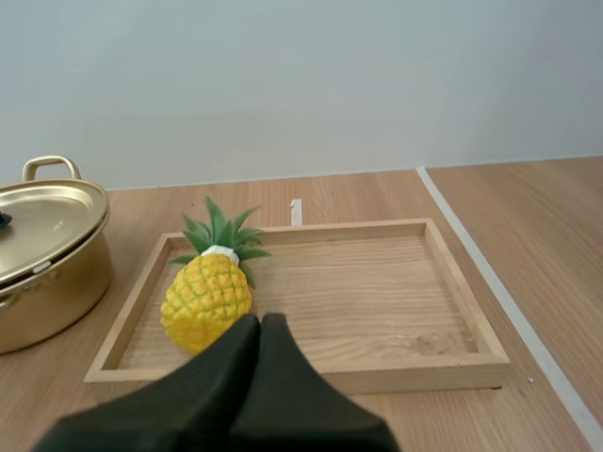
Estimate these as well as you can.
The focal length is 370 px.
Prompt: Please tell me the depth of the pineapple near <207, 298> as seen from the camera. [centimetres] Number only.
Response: 22.2

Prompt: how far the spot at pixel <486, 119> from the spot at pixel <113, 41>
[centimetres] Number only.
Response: 43.7

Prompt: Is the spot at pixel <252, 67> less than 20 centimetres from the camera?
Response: nope

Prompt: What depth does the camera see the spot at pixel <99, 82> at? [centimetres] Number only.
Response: 41.2

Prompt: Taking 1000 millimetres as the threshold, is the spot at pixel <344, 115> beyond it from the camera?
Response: nope

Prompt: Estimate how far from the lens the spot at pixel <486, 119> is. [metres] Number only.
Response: 0.444

